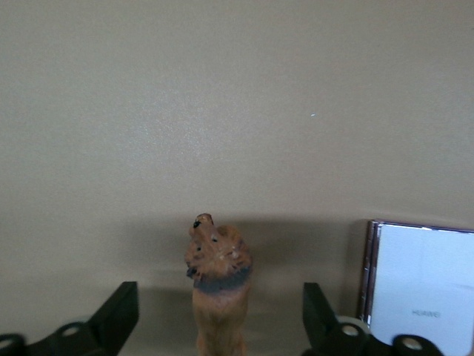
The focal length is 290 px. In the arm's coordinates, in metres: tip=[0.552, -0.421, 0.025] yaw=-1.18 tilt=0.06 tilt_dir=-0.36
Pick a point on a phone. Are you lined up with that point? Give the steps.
Phone: at (418, 267)
Going straight down, the gripper lands at: (221, 289)
Error right in the picture ≈ 0.136 m
Error up in the picture ≈ -0.002 m
Picture right, in the arm's axes = (cos(yaw), sin(yaw)) = (cos(-1.18), sin(-1.18)) = (0.381, -0.925)
Picture up, in the arm's axes = (-sin(yaw), cos(yaw)) = (0.925, 0.381)
Move = error right × picture right + error up × picture up = 0.136 × (0.381, -0.925) + (-0.002) × (0.925, 0.381) = (0.050, -0.127) m
New position = tip + move = (0.552, -0.421) + (0.050, -0.127) = (0.602, -0.548) m
Length of the move = √(0.050² + (-0.127)²) = 0.136 m
Lined up (within 0.02 m)? 0.136 ≥ 0.02, so no
